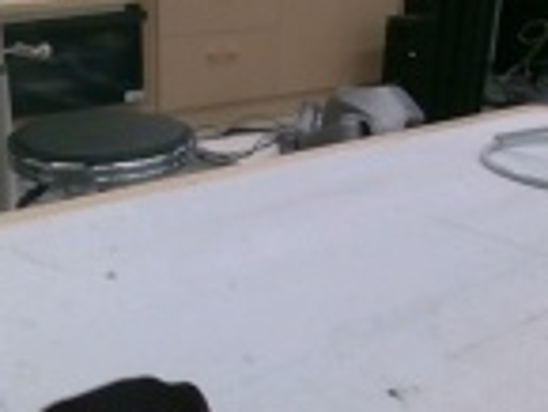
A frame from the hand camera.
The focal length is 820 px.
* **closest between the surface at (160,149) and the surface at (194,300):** the surface at (194,300)
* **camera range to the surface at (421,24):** 327.6 centimetres
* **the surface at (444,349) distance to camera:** 33.5 centimetres
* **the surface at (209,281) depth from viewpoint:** 38.7 centimetres
